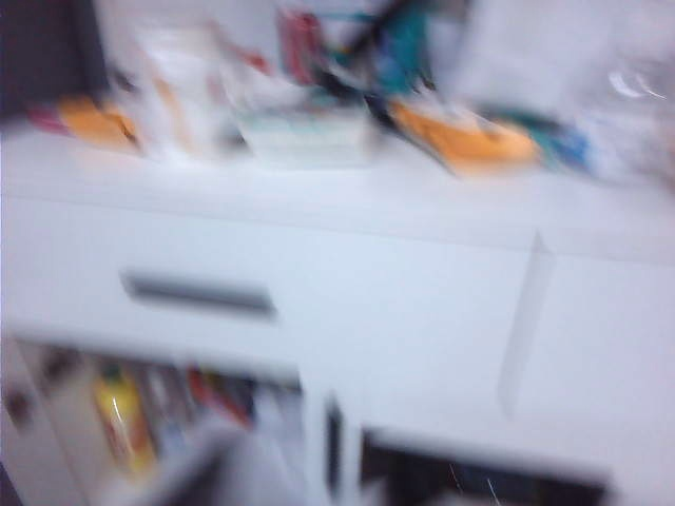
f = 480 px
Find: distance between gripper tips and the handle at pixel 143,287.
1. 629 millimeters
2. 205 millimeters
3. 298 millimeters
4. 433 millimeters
4. 433 millimeters
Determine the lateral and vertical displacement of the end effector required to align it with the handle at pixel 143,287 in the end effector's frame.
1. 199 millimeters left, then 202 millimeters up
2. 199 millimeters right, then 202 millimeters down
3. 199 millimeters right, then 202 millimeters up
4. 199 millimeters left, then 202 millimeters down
4. 199 millimeters left, then 202 millimeters down
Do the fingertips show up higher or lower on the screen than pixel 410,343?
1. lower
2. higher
1. lower
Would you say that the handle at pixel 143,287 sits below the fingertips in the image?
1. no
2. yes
1. no
